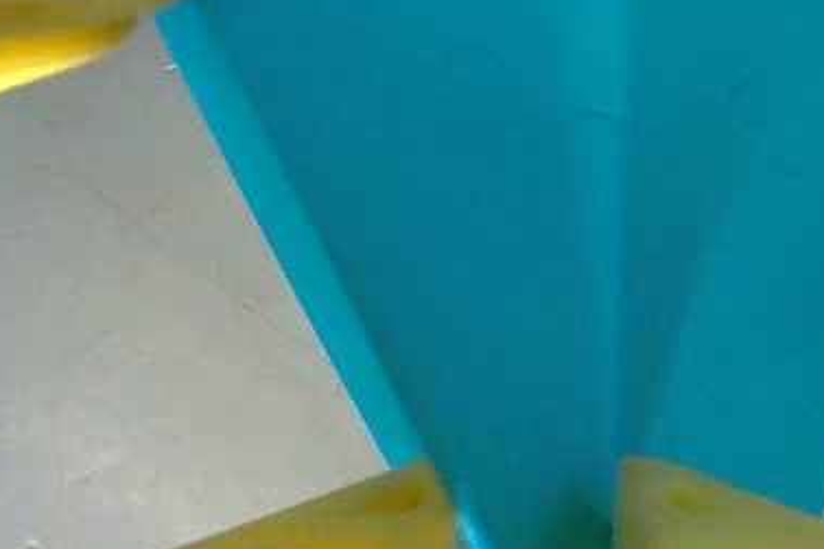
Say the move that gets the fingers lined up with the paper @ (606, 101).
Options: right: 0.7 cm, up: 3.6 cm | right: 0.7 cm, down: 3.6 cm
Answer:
right: 0.7 cm, up: 3.6 cm
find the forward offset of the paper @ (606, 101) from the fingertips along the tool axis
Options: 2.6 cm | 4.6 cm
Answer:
2.6 cm
